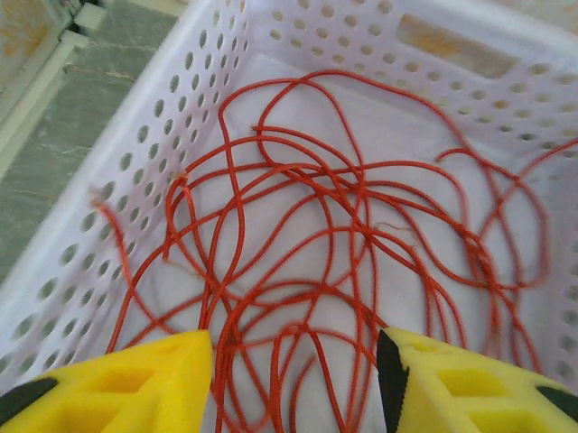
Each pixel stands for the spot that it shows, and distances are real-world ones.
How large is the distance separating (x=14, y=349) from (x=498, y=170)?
0.912ft

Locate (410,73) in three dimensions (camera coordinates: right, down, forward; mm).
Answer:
(79, -90, 222)

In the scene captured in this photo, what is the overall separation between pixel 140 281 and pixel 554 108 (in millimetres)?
256

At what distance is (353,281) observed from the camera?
19.3 cm

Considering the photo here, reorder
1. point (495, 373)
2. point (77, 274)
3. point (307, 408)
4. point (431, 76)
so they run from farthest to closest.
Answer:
point (431, 76)
point (307, 408)
point (77, 274)
point (495, 373)

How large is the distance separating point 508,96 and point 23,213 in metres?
0.30

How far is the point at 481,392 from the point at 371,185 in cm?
16.6

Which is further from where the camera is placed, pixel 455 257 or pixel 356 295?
pixel 455 257

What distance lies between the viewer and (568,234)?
8.70 inches

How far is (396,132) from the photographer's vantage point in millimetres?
235

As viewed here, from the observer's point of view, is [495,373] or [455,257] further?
[455,257]

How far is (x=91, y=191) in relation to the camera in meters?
0.14

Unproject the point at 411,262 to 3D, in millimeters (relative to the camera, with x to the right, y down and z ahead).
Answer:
(76, 27, 213)

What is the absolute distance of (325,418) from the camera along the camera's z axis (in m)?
0.19

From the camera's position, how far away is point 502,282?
0.22 metres

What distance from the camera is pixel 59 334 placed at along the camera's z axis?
0.15 m

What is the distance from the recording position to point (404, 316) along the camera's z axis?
0.20 metres
